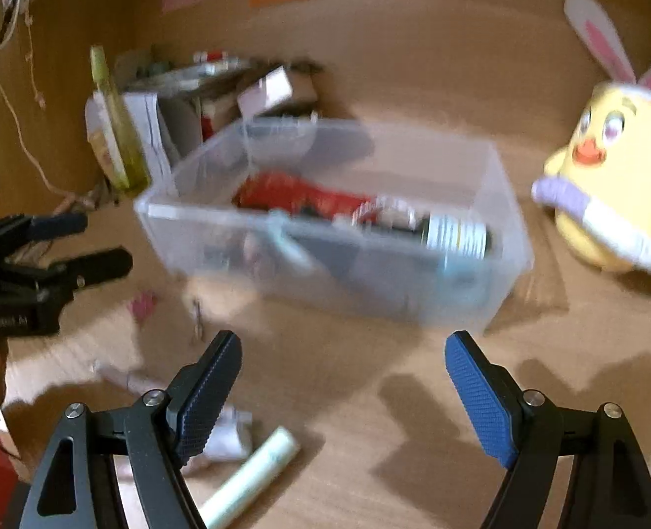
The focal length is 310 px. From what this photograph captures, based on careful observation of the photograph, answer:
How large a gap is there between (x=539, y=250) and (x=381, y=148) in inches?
7.12

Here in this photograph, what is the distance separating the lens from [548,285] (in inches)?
8.18

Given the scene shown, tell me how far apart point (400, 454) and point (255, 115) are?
13.87 inches

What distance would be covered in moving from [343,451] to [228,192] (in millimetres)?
255

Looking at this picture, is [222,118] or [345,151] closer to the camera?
[345,151]

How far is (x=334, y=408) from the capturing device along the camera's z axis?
0.163m

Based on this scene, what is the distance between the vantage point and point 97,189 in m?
0.394

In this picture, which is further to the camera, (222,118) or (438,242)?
(222,118)

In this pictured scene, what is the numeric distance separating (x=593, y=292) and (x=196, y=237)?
0.330 metres

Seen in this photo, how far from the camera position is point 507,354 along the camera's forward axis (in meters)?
0.172

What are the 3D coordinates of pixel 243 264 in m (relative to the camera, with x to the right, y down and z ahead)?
(-0.056, 0.000, 0.205)

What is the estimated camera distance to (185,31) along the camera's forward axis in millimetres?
338

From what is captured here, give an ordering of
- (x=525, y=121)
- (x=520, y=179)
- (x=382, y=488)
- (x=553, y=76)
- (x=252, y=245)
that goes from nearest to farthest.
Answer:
(x=382, y=488) → (x=252, y=245) → (x=553, y=76) → (x=525, y=121) → (x=520, y=179)

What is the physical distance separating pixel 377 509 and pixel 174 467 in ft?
0.390

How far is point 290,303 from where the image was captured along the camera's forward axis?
0.722ft

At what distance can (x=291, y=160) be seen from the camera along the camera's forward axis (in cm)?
31.1

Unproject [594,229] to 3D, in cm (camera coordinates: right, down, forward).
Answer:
(19.6, -2.4, 15.8)

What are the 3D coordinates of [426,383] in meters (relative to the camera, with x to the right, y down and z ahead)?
(0.060, 0.073, 0.167)

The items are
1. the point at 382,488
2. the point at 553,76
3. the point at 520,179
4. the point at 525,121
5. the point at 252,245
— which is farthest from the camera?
the point at 520,179

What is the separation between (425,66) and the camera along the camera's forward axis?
278 mm

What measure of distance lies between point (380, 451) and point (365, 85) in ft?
1.204

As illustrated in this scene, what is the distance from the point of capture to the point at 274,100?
30.4 cm
